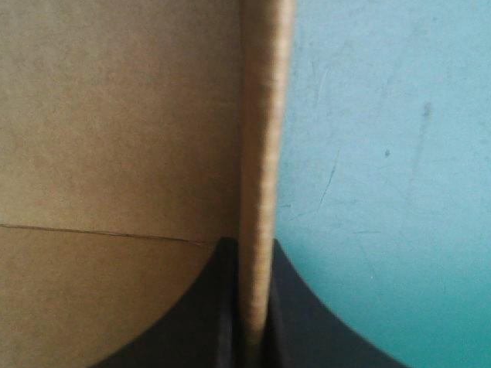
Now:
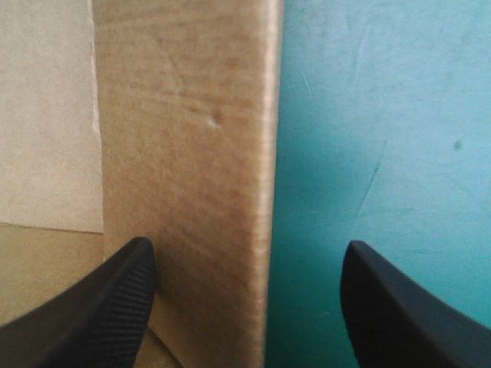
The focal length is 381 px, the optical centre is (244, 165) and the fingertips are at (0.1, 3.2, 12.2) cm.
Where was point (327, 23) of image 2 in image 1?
[297, 66]
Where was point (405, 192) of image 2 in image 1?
[353, 188]
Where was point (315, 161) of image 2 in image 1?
[290, 166]
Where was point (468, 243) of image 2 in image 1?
[396, 224]
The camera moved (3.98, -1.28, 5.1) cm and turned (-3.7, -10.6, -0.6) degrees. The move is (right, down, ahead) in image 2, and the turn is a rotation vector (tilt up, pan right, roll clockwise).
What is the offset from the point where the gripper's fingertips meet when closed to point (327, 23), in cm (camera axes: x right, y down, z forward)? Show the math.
In image 1: (297, 66)
Lens distortion: small
With the camera's turn undone = (297, 66) rotated by (3.7, 10.6, 0.6) degrees = (375, 35)
Disparity in x = 375 - 327 = 48 px
Pixels from centre = 375 - 244 = 131 px
Depth = (focal length * move right - pixels from centre * move ahead) / disparity = (381 * 3.98 - 131 * 5.1) / 48 = (1516.38 - 668.1) / 48 = 848.28 / 48 = 17.7 cm
Right of the camera = (x - centre x) * depth / focal length = (327 - 244) * 17.7 / 381 = 3.9 cm
Down from the camera = (y - centre y) * depth / focal length = (23 - 165) * 17.7 / 381 = -6.6 cm
Offset = (right, down, depth) - fingertips = (3.9, -6.6, 17.7) - (0.1, 3.2, 12.2) = (3.8, -9.8, 5.5) cm
Between the fingers? no
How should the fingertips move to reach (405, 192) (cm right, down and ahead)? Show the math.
In image 1: (353, 188)
Lens distortion: small
With the camera's turn undone = (353, 188) rotated by (3.7, 10.6, 0.6) degrees = (434, 166)
Disparity in x = 434 - 405 = 29 px
Pixels from centre = 434 - 244 = 190 px
Depth = (focal length * move right - pixels from centre * move ahead) / disparity = (381 * 3.98 - 190 * 5.1) / 29 = (1516.38 - 969) / 29 = 547.38 / 29 = 18.9 cm
Right of the camera = (x - centre x) * depth / focal length = (405 - 244) * 18.9 / 381 = 8.0 cm
Down from the camera = (y - centre y) * depth / focal length = (192 - 165) * 18.9 / 381 = 1.3 cm
Offset = (right, down, depth) - fingertips = (8.0, 1.3, 18.9) - (0.1, 3.2, 12.2) = (7.9, -1.9, 6.7) cm
Between the fingers? no
